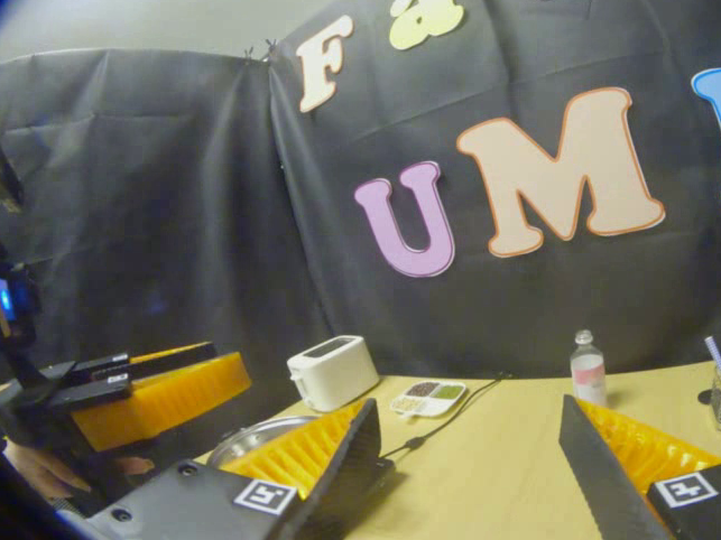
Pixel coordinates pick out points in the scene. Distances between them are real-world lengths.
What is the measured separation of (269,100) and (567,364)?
4.428 feet

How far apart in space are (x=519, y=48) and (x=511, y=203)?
40.4 cm

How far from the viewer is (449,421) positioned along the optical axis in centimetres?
67.8

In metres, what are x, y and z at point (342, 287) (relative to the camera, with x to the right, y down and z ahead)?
(-0.056, 0.059, 1.096)

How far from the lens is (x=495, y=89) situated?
2.134ft

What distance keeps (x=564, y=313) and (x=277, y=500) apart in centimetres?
75.7

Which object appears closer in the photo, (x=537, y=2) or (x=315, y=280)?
(x=537, y=2)

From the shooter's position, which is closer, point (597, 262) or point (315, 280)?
point (597, 262)

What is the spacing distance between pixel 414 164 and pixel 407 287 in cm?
35.7

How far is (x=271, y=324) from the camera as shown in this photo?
1079 mm

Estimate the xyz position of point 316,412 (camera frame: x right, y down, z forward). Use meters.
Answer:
(-0.134, 0.409, 0.862)

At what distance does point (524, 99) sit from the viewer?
615 millimetres

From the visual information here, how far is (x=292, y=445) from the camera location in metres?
0.114

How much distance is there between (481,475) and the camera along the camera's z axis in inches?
18.82

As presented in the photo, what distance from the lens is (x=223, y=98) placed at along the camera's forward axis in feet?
3.538

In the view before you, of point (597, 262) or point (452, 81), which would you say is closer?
point (597, 262)

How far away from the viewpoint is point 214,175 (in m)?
1.038
